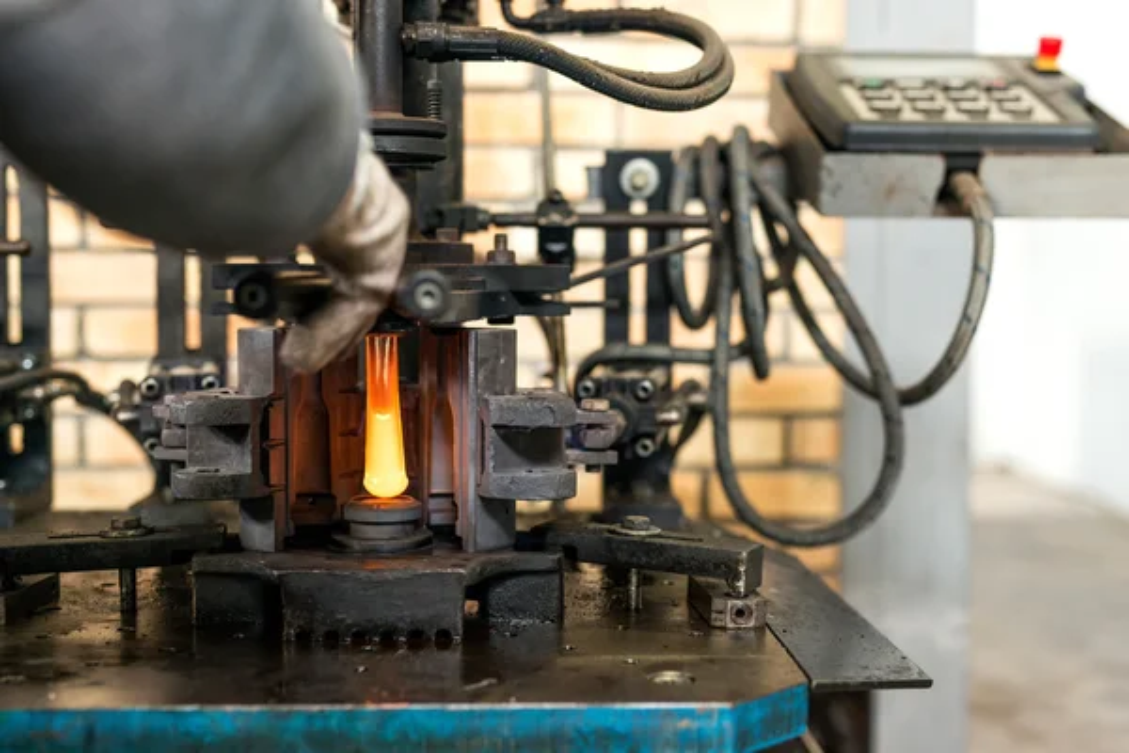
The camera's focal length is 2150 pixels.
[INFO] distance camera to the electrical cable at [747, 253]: 2.17 m
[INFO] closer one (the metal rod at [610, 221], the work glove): the work glove
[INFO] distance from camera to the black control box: 2.21 m
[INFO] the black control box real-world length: 0.32 m
